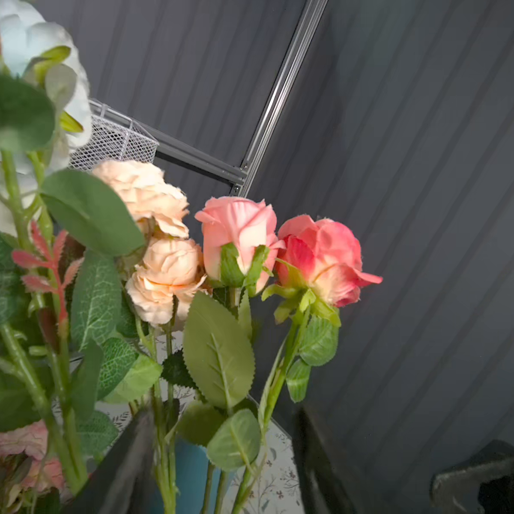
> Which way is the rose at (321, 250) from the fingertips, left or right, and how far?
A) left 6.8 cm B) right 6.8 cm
B) right 6.8 cm
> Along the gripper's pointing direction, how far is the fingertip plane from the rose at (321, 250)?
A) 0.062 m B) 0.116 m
B) 0.116 m
